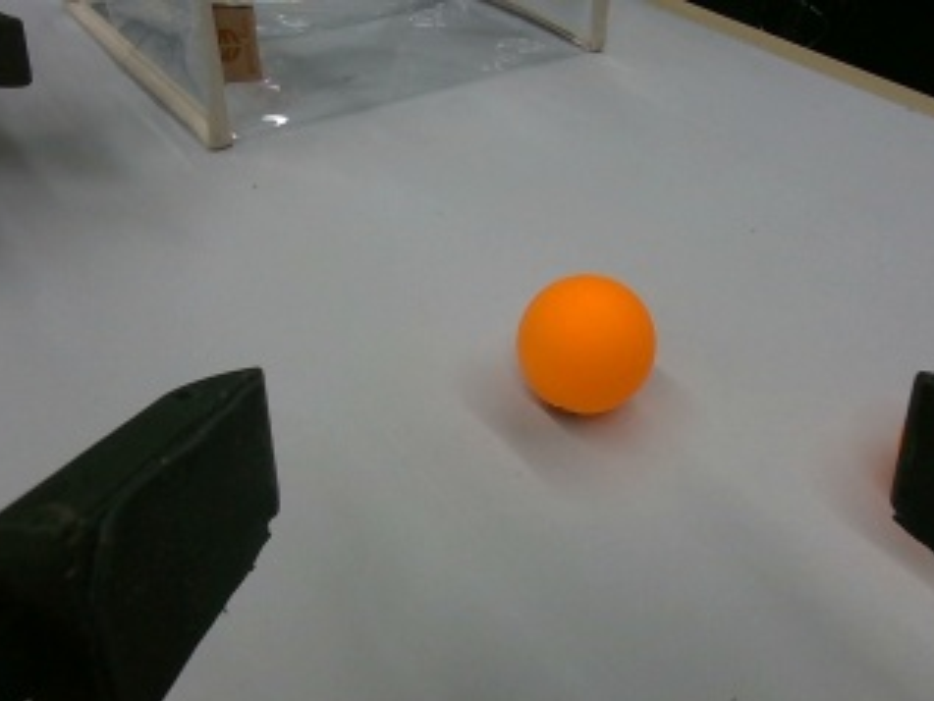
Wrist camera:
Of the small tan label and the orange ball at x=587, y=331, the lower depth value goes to the orange ball.
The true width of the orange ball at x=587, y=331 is 38 millimetres.
